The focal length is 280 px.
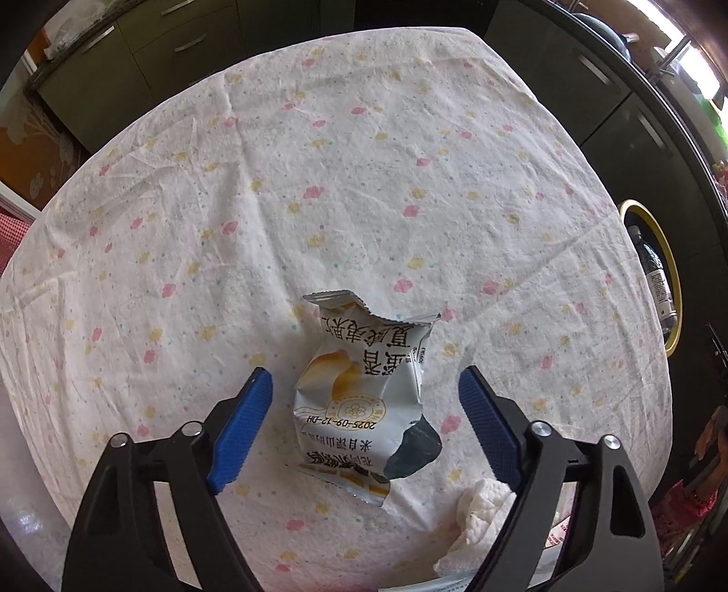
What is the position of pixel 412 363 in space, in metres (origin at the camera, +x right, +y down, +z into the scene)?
(0.018, 0.022, 0.097)

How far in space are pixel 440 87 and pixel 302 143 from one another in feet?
0.420

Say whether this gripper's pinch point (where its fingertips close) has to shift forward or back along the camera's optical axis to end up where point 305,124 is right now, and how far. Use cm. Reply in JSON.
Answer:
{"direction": "forward", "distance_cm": 2.5}

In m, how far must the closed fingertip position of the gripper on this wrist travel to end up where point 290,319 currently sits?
0.042

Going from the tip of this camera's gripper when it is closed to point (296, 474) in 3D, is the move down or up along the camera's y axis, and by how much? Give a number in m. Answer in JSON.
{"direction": "down", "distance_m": 0.051}

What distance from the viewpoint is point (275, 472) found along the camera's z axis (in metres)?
0.115

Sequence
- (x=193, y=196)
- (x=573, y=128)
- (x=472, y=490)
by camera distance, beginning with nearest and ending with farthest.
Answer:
(x=472, y=490) < (x=193, y=196) < (x=573, y=128)

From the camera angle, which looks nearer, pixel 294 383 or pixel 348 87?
pixel 294 383

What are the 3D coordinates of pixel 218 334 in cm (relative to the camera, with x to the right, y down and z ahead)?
(-7.1, 1.7, 12.6)

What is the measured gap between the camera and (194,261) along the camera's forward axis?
13.3cm

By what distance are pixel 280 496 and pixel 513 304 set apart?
163 mm

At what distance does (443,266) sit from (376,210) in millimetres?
47

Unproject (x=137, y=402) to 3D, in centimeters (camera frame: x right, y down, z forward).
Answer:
(-12.8, 5.8, 11.4)

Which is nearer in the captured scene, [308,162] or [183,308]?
[183,308]

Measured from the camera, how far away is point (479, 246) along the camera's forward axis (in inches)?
5.82

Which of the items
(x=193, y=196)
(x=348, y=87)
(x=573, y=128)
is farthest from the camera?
(x=573, y=128)

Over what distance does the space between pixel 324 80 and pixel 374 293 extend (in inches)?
6.37

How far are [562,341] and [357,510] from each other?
0.154 meters

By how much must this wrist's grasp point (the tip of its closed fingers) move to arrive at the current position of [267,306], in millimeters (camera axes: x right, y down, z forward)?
(-46, -32, 1)

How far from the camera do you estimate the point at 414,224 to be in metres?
0.147

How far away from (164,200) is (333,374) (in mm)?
151

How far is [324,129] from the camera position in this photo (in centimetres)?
15.6

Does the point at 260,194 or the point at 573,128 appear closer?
the point at 260,194

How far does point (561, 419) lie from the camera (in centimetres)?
13.1

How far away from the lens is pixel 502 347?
137 mm

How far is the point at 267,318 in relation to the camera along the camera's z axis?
0.130 metres

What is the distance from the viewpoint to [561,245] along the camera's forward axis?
154 millimetres
